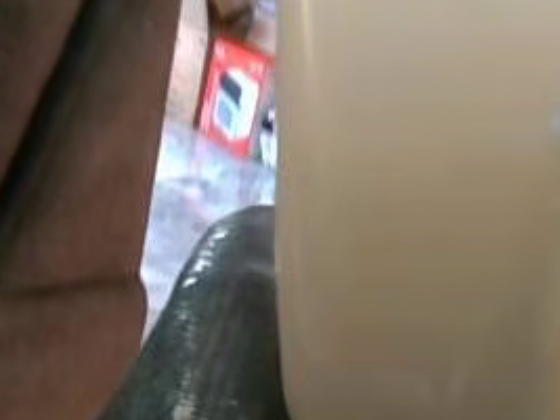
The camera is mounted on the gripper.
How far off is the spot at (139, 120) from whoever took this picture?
The camera is 94.4 centimetres from the spot at (139, 120).
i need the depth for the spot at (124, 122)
93.3 centimetres from the camera.
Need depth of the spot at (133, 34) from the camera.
I'd say 91.3 centimetres.
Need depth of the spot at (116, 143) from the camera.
Somewhere near 93.4 centimetres.
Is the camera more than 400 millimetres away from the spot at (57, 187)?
Yes.
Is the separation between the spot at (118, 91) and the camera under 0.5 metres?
No.
